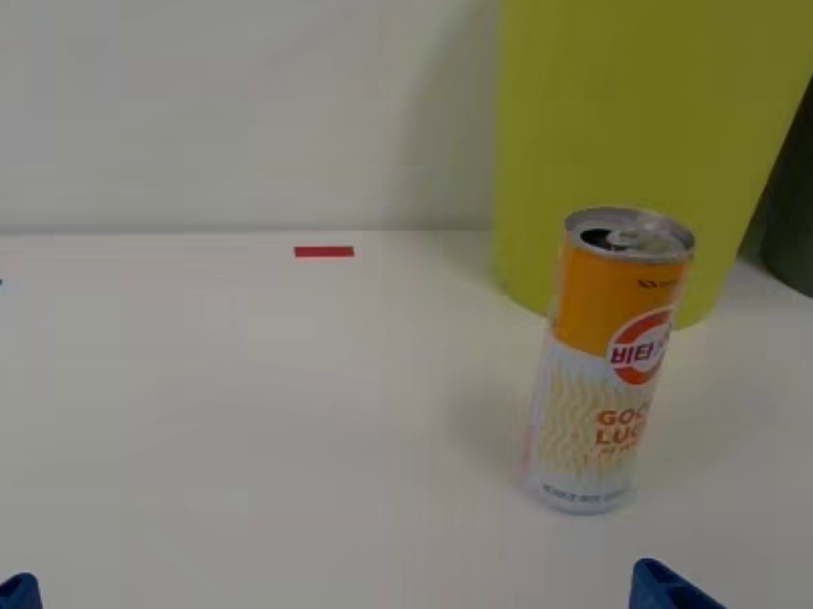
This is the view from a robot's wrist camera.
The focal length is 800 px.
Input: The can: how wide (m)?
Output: Maybe 0.047 m.
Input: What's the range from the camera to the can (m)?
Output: 0.307 m.
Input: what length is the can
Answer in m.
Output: Probably 0.138 m.
